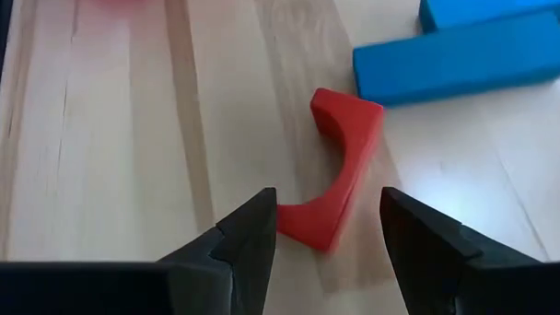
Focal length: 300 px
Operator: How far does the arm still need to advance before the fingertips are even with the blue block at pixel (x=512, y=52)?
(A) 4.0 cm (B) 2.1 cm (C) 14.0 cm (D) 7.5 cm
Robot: (A) 4.0 cm
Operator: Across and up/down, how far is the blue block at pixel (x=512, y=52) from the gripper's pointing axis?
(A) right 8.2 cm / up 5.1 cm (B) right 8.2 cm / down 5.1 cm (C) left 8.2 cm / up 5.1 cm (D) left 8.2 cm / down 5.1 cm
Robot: (A) right 8.2 cm / up 5.1 cm
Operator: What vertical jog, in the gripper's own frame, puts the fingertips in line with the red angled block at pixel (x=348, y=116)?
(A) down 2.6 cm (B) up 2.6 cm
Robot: (B) up 2.6 cm
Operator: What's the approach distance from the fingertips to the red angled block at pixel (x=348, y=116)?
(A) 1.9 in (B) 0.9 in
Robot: (B) 0.9 in
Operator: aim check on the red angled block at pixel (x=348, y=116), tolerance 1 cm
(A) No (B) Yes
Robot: (A) No
